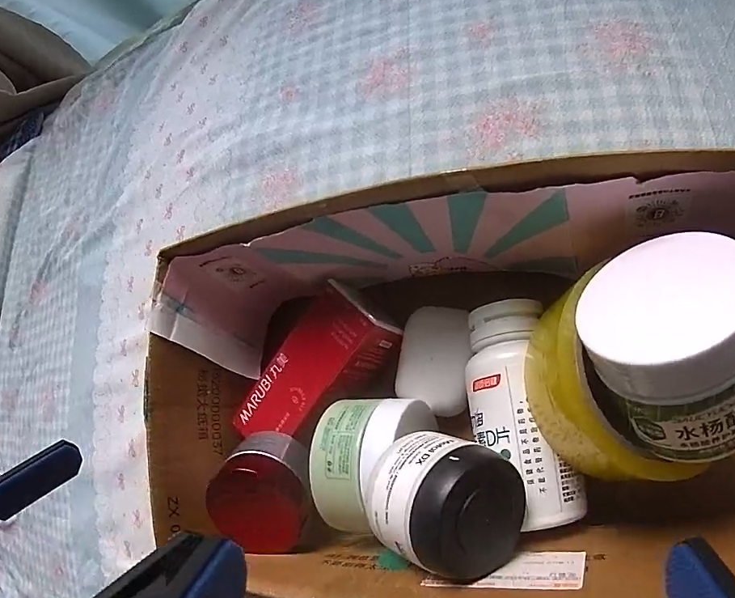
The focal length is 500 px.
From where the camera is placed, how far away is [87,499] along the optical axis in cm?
42.4

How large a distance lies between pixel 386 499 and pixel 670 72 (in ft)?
0.994

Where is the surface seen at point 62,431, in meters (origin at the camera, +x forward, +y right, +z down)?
(0.475, -0.353, 0.126)

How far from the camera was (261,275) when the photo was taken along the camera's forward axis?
288mm

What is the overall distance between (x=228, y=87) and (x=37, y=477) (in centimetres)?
40.1

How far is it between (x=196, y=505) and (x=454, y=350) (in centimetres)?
17.1

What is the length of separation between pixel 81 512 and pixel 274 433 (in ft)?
1.087

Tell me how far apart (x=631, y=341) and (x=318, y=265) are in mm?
176

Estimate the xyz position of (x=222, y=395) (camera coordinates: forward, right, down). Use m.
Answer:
(0.295, -0.091, 0.056)

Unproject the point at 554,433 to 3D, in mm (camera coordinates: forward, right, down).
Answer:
(185, 75, 53)

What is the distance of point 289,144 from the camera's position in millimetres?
390

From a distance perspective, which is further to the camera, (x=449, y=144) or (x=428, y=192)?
(x=449, y=144)

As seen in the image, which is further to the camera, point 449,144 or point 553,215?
point 449,144

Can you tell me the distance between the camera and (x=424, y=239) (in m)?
0.238

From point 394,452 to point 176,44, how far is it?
603mm

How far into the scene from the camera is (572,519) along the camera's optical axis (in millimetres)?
189

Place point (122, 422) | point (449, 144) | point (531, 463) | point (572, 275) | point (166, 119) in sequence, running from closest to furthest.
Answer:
point (531, 463)
point (572, 275)
point (449, 144)
point (122, 422)
point (166, 119)

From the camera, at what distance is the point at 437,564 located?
0.164 m

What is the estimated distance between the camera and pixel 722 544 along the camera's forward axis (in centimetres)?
15.1

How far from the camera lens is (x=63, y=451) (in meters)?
0.198

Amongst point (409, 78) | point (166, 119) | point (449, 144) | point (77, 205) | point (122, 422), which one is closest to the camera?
point (449, 144)

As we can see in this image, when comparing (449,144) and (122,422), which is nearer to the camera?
(449,144)

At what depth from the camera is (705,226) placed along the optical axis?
0.598 feet
